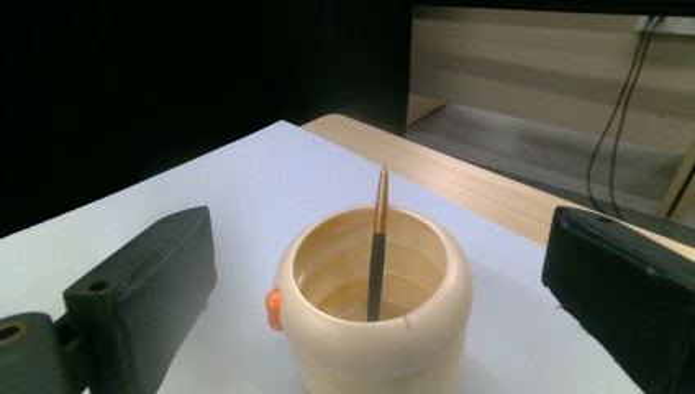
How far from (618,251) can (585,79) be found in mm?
1392

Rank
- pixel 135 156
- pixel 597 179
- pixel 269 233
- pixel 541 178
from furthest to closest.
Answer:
pixel 541 178 > pixel 597 179 > pixel 135 156 > pixel 269 233

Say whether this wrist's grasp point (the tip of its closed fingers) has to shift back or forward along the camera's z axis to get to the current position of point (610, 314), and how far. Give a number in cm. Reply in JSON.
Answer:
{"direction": "back", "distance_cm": 4.0}

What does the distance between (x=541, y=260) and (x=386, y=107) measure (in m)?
1.09

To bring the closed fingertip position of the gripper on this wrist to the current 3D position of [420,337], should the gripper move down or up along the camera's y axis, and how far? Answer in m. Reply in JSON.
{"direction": "down", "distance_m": 0.050}

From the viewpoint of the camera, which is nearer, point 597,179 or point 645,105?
point 645,105

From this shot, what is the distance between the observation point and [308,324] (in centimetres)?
15.6

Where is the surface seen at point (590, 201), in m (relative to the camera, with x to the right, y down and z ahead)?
(0.916, 0.015, 1.321)

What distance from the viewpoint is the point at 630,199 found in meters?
1.30

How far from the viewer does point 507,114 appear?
4.688ft

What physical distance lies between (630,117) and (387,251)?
4.288 ft

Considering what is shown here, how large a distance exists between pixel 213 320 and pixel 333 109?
0.91 metres

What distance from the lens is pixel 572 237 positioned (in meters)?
0.08

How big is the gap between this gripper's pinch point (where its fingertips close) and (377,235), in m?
0.09

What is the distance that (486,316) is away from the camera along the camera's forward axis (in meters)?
0.25

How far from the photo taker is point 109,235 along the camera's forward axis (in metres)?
0.38

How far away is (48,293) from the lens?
317mm

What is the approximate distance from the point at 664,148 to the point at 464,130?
0.88 metres

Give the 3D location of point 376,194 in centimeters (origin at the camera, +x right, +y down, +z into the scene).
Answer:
(3.2, -0.3, 38.4)

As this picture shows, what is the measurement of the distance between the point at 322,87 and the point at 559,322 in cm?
92.4

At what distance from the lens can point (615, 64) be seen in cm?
109.8

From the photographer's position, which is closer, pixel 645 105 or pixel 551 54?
pixel 645 105

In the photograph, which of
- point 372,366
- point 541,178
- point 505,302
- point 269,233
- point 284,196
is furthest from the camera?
point 541,178

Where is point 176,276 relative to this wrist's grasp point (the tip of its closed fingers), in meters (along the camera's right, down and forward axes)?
(-0.042, 0.007, -0.044)

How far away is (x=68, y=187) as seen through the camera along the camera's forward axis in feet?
2.23

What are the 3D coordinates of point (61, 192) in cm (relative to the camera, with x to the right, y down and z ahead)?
(-54.7, -0.8, 67.7)

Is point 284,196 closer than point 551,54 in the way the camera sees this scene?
Yes
